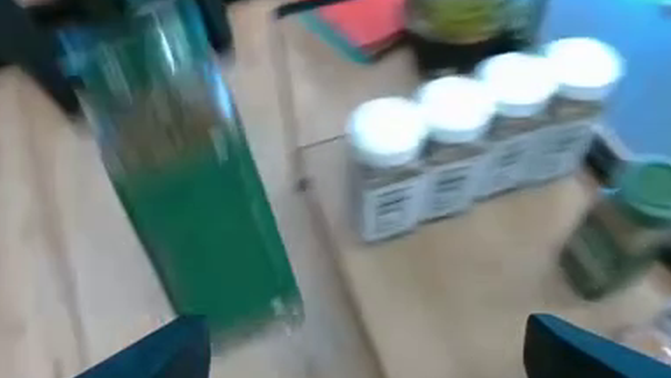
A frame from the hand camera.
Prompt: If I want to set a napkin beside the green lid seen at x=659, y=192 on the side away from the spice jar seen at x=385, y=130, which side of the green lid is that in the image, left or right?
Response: right

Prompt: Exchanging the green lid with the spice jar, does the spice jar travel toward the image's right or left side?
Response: right

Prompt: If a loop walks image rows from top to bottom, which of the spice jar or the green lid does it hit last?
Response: the green lid

